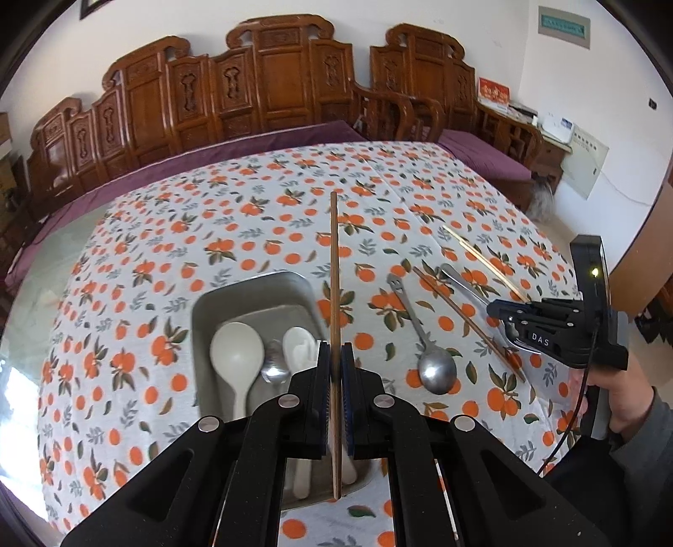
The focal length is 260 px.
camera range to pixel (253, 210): 42 cm.
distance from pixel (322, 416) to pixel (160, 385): 25 cm.
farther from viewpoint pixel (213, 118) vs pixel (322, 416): Pixel (213, 118).
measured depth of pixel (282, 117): 104 cm.
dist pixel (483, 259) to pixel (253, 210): 39 cm.
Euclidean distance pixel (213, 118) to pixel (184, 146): 20 cm.
